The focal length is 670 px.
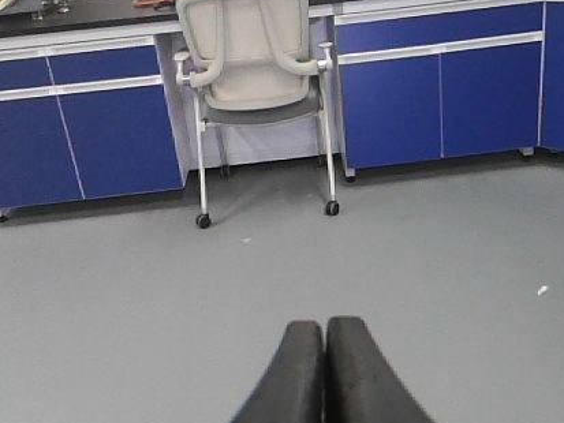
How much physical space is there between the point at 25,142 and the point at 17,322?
80.8 centimetres

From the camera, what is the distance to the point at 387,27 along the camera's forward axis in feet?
7.996

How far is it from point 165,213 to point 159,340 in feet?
2.843

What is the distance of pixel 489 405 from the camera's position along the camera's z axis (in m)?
1.478

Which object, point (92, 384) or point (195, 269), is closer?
point (92, 384)

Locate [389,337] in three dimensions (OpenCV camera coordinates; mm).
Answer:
(280, 329, 1745)

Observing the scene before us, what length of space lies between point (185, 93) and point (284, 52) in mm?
584

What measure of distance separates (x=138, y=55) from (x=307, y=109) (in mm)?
642

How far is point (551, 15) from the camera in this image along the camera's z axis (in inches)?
95.03

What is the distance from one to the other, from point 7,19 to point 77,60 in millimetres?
341

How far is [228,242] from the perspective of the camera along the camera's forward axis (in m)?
2.365

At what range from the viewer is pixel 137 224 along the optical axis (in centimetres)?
260.3

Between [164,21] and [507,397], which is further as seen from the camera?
[164,21]

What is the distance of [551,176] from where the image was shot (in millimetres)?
2505

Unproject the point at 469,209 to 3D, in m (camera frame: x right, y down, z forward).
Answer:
(0.663, -0.007, 2.358)

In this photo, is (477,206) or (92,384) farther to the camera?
(477,206)

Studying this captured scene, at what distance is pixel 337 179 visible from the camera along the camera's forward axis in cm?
276.4

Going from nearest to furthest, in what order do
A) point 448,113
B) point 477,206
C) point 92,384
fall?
point 92,384
point 477,206
point 448,113

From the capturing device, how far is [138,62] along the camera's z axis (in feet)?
8.118

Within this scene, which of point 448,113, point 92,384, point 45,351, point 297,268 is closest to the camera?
point 92,384

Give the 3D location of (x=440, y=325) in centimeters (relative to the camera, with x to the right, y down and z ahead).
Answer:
(41.8, 30.1, 176.5)

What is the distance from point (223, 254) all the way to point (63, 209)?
90.7cm

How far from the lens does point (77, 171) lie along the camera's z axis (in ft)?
8.688
